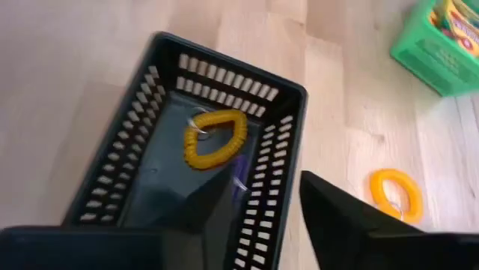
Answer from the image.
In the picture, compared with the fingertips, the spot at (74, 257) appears lower.
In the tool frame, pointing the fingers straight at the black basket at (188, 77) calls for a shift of 2.0 inches left and 1.4 inches up.
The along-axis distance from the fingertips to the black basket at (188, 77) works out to 3.5 inches.
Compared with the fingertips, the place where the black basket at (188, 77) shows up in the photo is higher.
